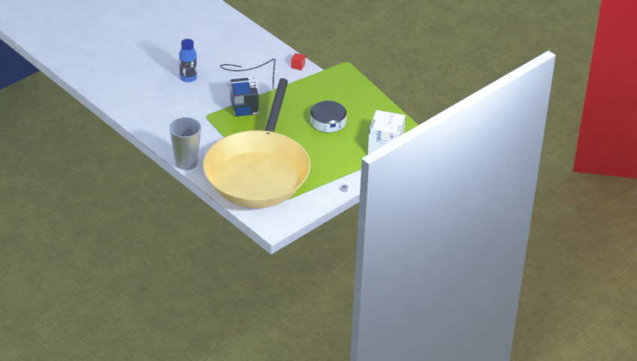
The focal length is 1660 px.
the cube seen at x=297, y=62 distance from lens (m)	4.0
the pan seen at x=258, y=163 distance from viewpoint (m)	3.8
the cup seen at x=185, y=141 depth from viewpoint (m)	3.7
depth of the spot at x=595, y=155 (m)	4.9
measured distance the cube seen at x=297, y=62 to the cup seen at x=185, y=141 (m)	0.5
